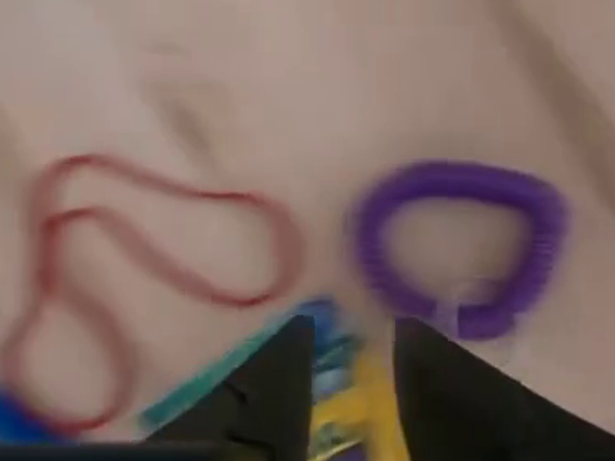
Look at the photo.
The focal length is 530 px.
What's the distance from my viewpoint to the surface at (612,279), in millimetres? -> 135
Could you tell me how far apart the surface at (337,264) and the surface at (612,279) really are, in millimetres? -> 71
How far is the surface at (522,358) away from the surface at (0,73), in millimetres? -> 169
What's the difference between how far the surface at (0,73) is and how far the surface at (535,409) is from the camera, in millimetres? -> 90
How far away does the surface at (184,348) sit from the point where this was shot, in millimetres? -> 156
